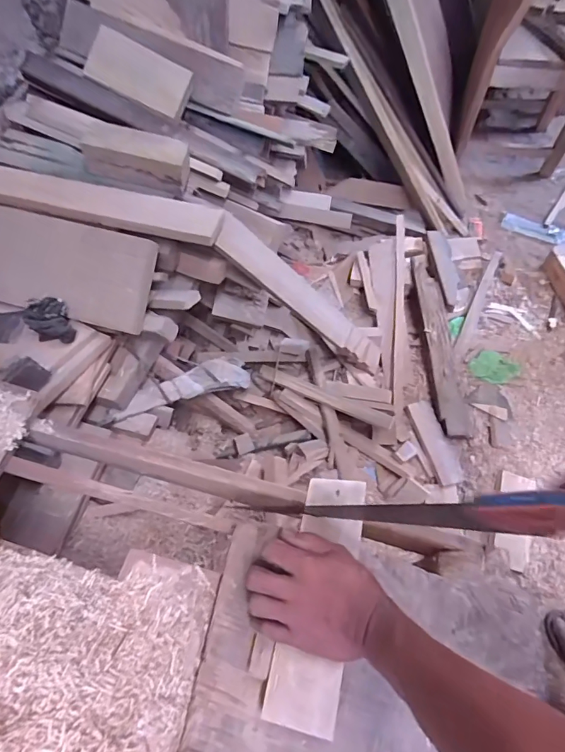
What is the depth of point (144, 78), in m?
0.927
